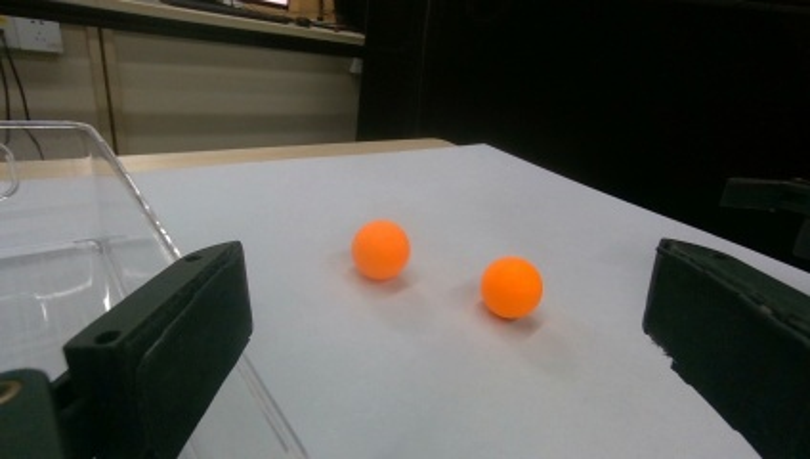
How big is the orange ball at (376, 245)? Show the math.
Physical span ≈ 3.8 cm
Endpoints: (360, 229), (401, 270)
Span in pixels = sqrt((401 - 360)^2 + (270 - 229)^2) = 58 px
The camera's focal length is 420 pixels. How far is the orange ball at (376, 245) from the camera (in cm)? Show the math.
Depth = focal length * physical span / span in pixels = 420 * 3.8 / 58 = 27.5 cm
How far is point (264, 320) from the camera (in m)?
0.232
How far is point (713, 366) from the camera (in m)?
0.068
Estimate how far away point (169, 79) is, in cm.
134.9
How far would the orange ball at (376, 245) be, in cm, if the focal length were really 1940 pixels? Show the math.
Depth = focal length * physical span / span in pixels = 1940 * 3.8 / 58 = 127.1 cm
